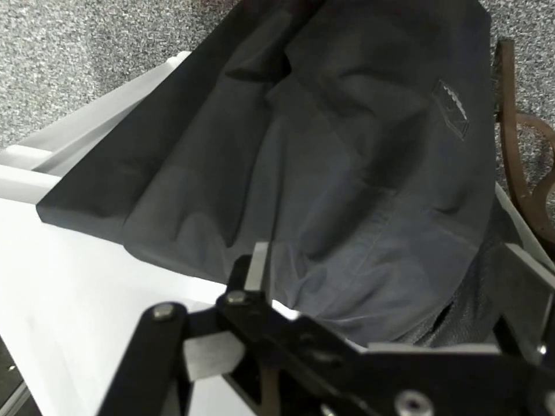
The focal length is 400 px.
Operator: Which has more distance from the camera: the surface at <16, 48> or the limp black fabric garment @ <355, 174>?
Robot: surface at <16, 48>
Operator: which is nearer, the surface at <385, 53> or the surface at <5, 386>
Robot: surface at <385, 53>
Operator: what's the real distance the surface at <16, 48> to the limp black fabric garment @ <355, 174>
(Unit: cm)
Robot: 114.5
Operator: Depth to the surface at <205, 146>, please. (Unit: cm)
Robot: 30.6
